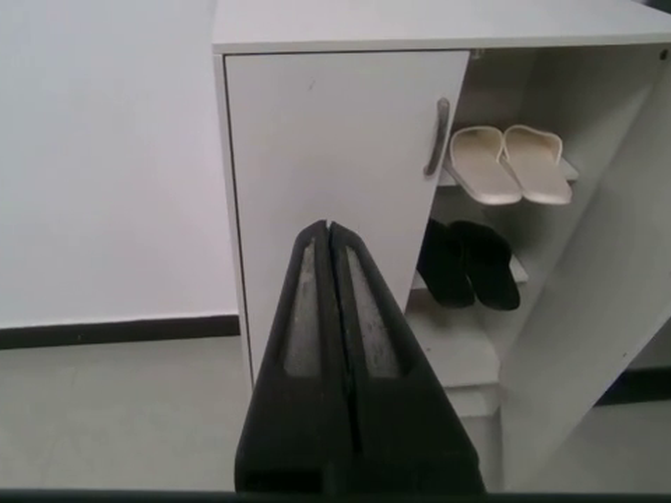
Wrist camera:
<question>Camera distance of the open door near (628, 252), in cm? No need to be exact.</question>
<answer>59 cm</answer>
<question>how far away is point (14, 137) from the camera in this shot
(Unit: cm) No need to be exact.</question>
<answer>66 cm</answer>
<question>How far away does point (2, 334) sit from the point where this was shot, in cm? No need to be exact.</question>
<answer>92 cm</answer>
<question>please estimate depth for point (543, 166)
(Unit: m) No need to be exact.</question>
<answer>0.63 m</answer>
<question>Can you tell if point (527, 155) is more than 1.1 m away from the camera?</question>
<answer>nope</answer>
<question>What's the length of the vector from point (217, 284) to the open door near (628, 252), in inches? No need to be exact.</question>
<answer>27 in</answer>
